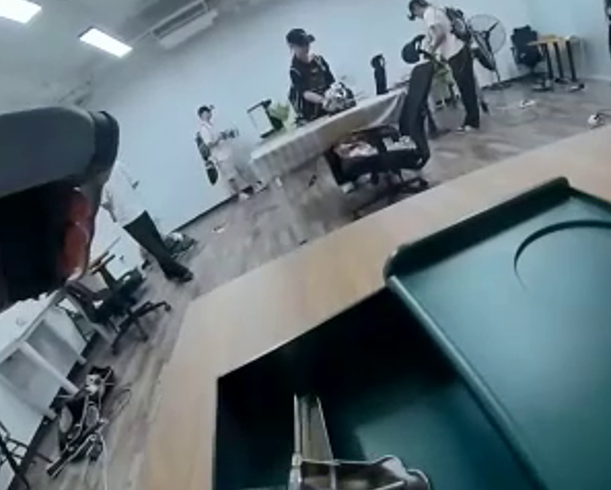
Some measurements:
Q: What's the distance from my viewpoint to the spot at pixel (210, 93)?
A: Roughly 5.14 m.
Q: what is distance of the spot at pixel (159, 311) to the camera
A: 2.76 m, roughly.
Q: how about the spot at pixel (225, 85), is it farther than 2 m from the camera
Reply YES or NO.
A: YES
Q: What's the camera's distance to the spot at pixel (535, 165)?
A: I'd estimate 0.39 m.
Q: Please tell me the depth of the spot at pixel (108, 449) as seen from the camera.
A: Looks like 1.36 m.
